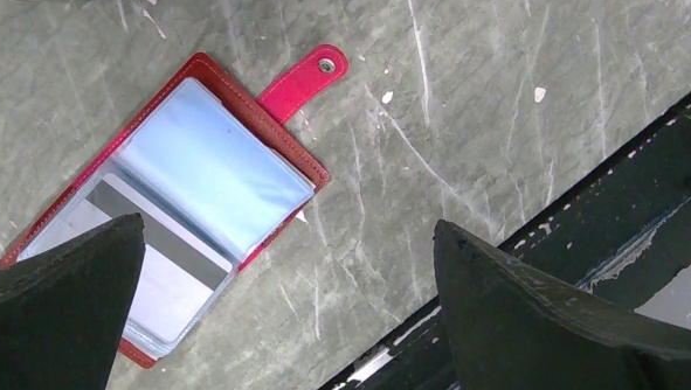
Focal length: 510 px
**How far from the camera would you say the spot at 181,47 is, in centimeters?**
It's roughly 26 centimeters from the lens.

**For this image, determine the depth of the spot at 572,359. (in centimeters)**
It's 7 centimeters away.

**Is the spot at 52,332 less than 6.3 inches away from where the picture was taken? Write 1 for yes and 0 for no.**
1

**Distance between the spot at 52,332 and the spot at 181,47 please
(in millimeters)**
It's about 199 millimeters.

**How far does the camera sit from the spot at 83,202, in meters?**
Roughly 0.24 meters.

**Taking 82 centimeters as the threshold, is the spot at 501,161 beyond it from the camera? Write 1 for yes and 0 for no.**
0

